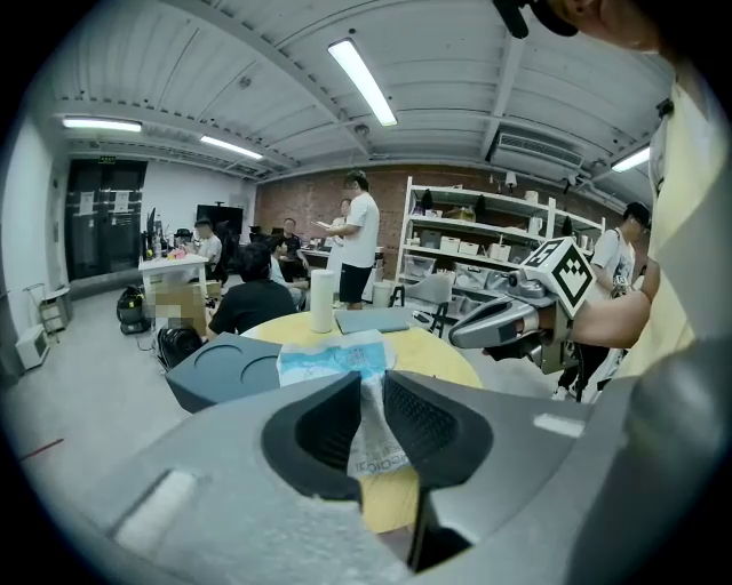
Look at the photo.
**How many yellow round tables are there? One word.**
One

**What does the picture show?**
A gripper reaches over a round yellow table with a white and blue packet, in a busy room with several people, white shelves and a brick wall.

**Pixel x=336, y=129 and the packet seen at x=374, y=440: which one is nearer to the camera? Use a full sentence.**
Of pixel x=336, y=129 and the packet seen at x=374, y=440, the shallower in depth is the packet seen at x=374, y=440.

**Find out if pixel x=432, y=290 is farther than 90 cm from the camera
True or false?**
true

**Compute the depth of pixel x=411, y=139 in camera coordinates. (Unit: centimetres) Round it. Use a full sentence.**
The distance from the camera to pixel x=411, y=139 is 235 cm.

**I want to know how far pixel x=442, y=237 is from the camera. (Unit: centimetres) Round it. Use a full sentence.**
Relative to the camera, pixel x=442, y=237 sits at a depth of 225 cm.

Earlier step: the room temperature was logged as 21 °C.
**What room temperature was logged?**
The logged room temperature was 21 °C.

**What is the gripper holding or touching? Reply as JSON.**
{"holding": "white and blue plastic packet"}

